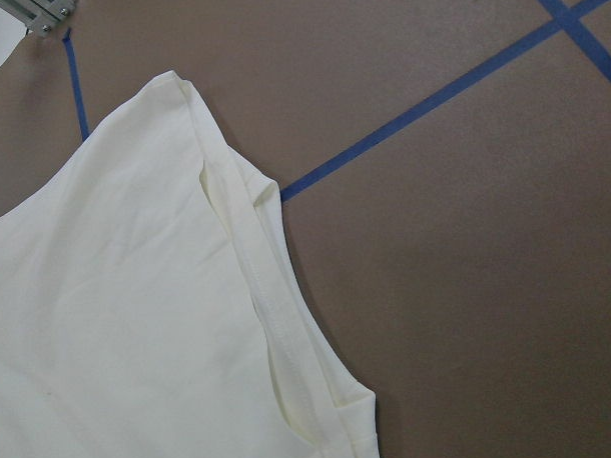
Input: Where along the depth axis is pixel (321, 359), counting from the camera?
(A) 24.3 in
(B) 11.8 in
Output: B
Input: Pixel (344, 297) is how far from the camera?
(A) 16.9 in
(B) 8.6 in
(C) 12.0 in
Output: C
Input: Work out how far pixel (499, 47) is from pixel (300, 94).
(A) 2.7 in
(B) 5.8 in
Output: B
